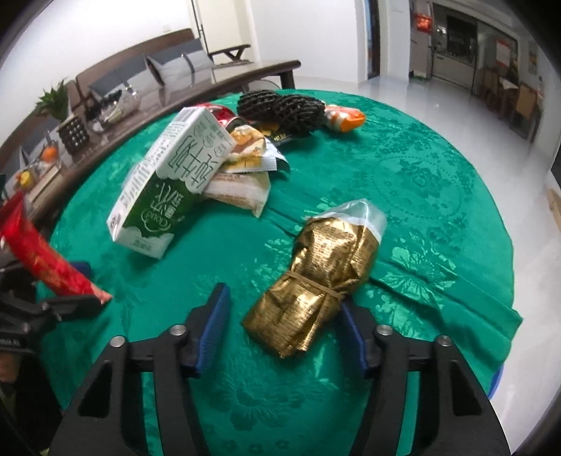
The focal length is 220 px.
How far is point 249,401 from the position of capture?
88mm

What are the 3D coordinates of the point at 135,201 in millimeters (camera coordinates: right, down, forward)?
(-96, -21, 123)

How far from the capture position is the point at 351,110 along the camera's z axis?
8.59 inches

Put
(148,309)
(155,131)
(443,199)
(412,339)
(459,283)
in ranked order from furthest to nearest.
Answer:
(155,131) → (443,199) → (148,309) → (459,283) → (412,339)

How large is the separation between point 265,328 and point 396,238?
0.107 meters

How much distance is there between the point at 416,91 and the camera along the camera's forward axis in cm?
195.1

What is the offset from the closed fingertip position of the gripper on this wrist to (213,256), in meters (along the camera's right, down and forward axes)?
(-0.048, -0.019, 0.024)

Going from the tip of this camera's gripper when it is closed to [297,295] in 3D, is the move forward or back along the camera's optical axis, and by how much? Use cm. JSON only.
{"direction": "back", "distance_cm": 3.3}

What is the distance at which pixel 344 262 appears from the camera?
9.7 centimetres

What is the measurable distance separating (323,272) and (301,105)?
7.29 inches

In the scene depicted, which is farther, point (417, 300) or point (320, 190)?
point (320, 190)

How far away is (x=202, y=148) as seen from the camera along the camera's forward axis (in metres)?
0.144

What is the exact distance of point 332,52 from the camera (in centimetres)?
171.8

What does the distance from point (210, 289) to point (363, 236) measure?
10.1cm

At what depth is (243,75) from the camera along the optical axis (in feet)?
1.852

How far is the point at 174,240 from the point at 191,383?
114 mm

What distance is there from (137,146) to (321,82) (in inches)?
92.79

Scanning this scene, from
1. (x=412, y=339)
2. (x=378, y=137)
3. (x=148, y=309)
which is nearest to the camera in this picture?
(x=412, y=339)

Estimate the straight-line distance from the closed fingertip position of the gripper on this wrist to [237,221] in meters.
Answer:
0.070

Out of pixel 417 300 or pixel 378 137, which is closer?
pixel 417 300

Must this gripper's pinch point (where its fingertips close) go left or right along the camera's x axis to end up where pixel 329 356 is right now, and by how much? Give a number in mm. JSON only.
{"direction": "right", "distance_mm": 26}

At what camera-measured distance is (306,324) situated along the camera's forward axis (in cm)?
8.9

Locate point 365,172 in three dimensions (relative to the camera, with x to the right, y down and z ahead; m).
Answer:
(0.085, -0.058, 0.193)

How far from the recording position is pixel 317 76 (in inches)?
81.15

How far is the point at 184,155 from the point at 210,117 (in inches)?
1.34

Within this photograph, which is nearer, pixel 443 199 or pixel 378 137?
pixel 443 199

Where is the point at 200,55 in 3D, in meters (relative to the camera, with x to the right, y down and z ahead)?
(-0.743, -1.701, 1.464)
